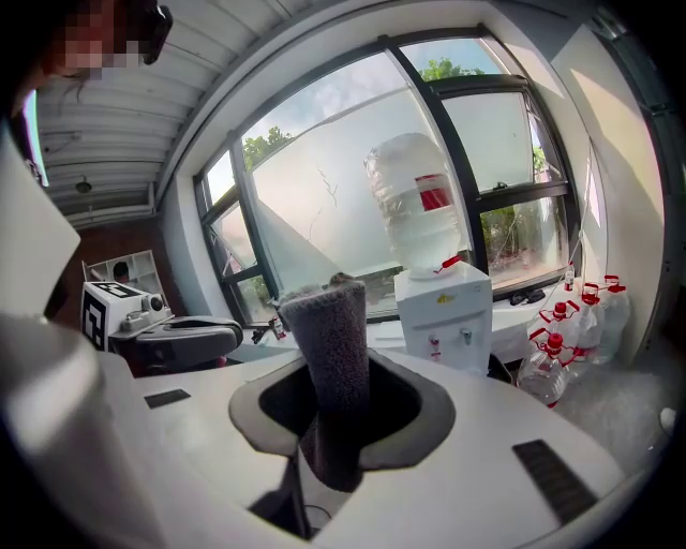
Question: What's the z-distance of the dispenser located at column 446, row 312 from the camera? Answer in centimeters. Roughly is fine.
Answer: It's 44 cm away.

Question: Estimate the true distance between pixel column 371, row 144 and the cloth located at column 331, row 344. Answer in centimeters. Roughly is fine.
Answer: My estimate is 128 cm.

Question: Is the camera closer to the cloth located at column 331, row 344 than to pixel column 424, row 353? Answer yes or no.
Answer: Yes

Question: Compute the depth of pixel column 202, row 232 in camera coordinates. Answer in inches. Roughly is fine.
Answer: Looks like 67 in.

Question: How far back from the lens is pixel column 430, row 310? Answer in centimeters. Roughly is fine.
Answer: The camera is 46 cm from pixel column 430, row 310.

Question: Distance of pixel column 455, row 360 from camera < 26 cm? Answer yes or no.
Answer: No

